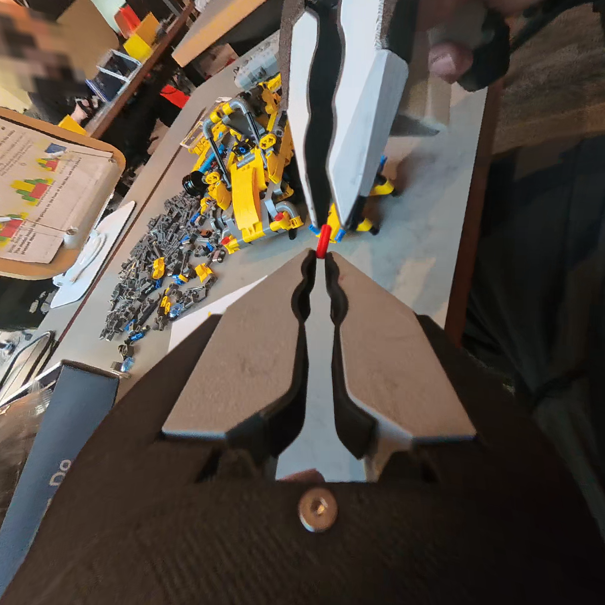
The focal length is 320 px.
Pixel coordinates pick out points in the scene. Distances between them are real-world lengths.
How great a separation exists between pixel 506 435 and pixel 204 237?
0.374 meters

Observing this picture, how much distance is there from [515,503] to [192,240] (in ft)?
1.335

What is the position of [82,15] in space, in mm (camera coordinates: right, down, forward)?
(-1088, -1435, 1587)

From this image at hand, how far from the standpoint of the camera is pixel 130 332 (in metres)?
0.384

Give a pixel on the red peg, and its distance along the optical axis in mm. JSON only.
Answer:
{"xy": [323, 241], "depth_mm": 137}

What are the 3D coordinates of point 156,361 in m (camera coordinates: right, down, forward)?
(-0.144, 0.056, 0.334)

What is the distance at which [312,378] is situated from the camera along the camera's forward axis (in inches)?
8.18

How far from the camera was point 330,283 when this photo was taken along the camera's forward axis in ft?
0.398

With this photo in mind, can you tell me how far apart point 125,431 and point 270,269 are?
0.736ft

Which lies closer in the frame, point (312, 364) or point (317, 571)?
point (317, 571)

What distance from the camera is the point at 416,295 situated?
18.6cm

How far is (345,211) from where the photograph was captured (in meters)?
0.134

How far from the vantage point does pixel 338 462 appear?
0.572ft

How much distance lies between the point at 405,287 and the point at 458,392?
0.128m

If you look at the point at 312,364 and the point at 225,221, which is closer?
the point at 312,364

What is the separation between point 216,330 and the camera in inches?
3.62

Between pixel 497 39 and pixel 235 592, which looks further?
pixel 497 39

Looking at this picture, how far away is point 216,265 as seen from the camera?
1.137 ft
